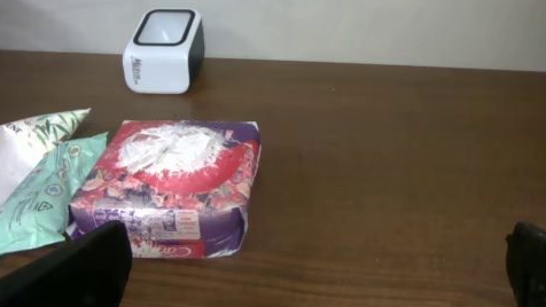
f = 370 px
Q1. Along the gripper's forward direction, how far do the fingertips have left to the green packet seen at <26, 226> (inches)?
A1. around 5.4 in

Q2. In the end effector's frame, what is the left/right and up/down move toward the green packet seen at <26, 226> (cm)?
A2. 21.2 cm to the left; 12.3 cm down

